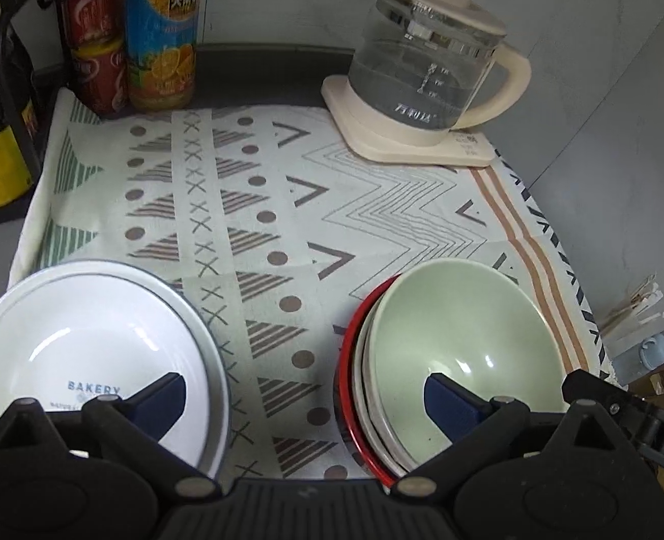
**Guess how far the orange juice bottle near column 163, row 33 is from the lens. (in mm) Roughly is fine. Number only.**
288

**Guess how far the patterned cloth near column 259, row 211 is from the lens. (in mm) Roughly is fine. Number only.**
340

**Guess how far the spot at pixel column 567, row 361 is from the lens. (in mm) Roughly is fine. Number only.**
357

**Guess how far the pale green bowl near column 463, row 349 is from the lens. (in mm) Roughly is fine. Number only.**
272

